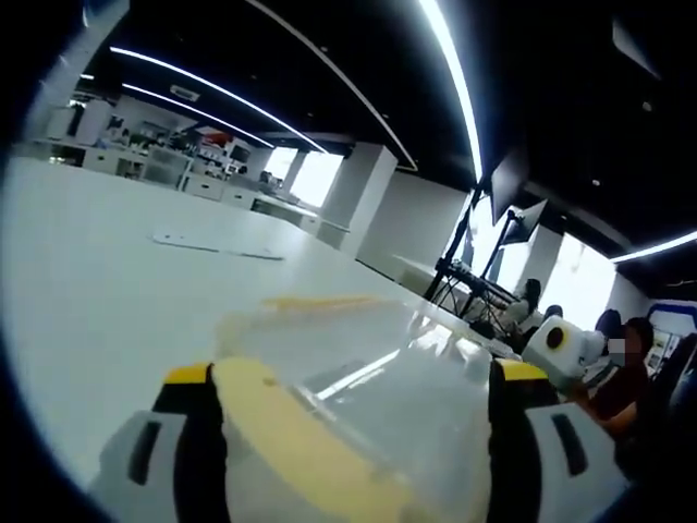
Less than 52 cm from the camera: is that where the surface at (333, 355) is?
yes
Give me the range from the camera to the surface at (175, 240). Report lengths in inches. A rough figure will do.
12 in
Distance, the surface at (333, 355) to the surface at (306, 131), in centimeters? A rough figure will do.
614 cm
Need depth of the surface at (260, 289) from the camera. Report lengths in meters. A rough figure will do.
0.31 m
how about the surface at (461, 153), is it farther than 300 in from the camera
no
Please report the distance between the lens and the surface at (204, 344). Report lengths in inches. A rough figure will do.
6 in
